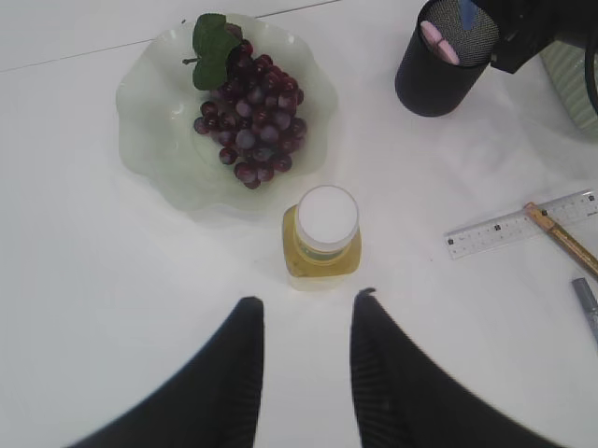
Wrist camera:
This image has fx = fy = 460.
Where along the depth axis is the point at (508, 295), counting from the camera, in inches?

18.6 in

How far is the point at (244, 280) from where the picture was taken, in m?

0.477 m

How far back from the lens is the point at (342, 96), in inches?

20.8 in

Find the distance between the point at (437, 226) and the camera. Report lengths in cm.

49.0 cm

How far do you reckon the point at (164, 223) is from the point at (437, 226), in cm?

29.1 cm

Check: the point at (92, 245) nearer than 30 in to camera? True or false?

true

